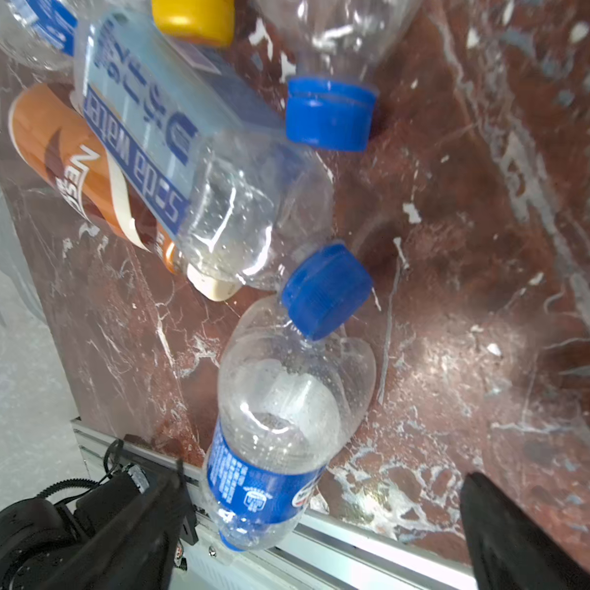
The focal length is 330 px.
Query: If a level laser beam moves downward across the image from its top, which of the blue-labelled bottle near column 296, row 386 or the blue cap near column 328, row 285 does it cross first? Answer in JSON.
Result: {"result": "the blue cap"}
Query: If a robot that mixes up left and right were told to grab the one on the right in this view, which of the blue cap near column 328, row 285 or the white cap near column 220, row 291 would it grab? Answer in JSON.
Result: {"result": "the white cap"}
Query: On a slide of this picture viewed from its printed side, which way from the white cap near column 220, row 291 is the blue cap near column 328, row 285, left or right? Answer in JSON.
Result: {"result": "right"}
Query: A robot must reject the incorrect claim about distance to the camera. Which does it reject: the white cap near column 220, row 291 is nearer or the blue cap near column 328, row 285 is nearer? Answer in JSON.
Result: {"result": "the white cap is nearer"}
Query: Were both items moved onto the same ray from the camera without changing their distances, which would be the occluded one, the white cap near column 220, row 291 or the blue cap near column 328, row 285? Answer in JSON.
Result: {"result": "the white cap"}
